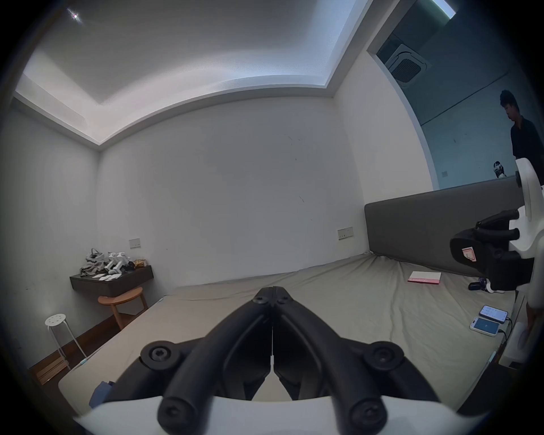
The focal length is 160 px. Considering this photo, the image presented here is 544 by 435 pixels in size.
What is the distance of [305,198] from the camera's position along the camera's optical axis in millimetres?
1455

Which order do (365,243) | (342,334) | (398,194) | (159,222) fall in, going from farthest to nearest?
1. (365,243)
2. (159,222)
3. (398,194)
4. (342,334)

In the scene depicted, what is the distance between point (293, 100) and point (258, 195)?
1190 millimetres

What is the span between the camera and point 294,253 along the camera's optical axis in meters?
1.429

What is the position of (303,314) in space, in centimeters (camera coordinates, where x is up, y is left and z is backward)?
(-5.0, -1.6, -7.3)

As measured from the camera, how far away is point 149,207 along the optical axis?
133.5cm

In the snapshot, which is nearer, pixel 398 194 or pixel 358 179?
pixel 398 194

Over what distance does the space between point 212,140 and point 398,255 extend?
6.488 ft

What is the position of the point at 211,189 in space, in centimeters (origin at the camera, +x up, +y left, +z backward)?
(26.7, 55.7, -139.4)

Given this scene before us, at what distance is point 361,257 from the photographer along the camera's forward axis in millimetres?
1350

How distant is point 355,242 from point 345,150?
0.969 meters

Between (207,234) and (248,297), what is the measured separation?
68.2 centimetres

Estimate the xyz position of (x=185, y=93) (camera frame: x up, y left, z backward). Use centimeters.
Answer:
(141.9, 98.9, -129.6)

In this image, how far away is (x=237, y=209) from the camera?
1.405m

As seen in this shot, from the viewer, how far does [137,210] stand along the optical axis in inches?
51.98

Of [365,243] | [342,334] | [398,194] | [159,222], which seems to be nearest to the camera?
[342,334]

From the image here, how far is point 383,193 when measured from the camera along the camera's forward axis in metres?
1.201

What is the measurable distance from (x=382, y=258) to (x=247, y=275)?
1.220 metres

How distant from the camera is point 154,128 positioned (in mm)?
1358

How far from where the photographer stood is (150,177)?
1.345 meters

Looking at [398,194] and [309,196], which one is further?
[309,196]

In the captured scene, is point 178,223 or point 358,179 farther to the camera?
point 358,179

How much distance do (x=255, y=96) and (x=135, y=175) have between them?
1.582m
